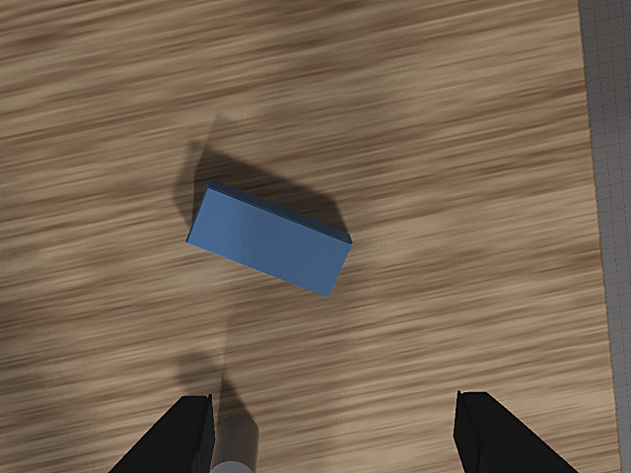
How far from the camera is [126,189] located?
45.4 cm

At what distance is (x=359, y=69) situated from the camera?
1.446ft

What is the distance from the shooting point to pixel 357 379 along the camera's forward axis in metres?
0.498

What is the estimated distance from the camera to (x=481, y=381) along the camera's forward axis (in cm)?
50.2

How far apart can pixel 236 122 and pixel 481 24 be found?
18.4cm

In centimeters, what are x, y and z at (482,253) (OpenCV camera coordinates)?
(12.6, 1.3, 47.7)

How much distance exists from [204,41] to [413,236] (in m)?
0.204

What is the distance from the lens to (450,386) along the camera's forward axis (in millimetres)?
502

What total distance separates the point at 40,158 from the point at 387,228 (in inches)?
10.01

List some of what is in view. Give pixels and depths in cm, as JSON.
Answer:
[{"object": "block", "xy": [269, 237], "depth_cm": 43.6}, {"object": "cylinder", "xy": [236, 445], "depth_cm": 45.8}]

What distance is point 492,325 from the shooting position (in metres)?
0.491

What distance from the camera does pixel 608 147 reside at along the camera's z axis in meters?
1.406

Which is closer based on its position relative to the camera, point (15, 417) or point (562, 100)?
point (562, 100)

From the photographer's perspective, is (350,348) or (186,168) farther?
(350,348)

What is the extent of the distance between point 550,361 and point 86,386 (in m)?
0.365

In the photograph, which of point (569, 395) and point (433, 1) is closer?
point (433, 1)

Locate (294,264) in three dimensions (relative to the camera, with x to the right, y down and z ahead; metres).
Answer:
(-0.015, 0.020, 0.442)

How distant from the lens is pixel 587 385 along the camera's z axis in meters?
0.507
